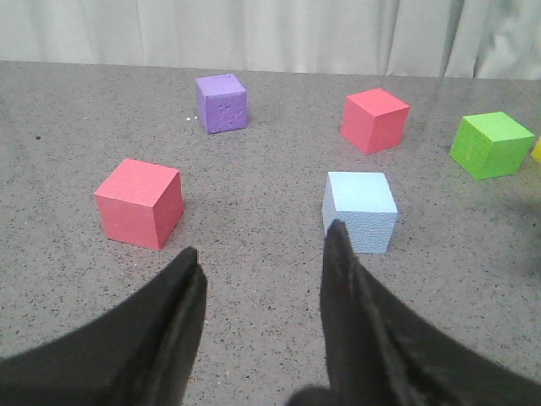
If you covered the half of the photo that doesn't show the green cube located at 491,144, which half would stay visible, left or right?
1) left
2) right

2

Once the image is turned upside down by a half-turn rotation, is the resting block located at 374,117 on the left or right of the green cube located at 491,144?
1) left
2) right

2

